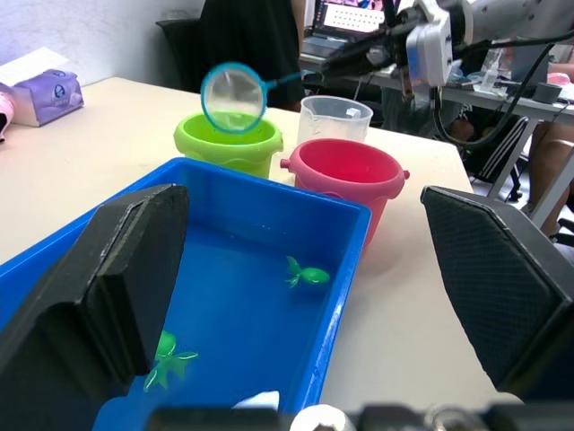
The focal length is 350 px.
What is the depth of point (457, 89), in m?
1.065
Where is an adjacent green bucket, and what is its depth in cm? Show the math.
Location: (246, 153)
Edges: (178, 125), (275, 152)
Size in pixels = √((275 - 178)² + (152 - 125)²) = 101 px
Real size ≈ 10.3 cm
Distance from the camera = focal length × real size / size in pixels = 350 × 10.3 / 101 = 35.7 cm
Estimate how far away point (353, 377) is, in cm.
23.7
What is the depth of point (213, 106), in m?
0.360
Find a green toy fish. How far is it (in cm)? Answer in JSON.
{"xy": [168, 361], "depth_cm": 22.0}
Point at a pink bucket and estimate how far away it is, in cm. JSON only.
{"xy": [352, 171], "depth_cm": 38.0}
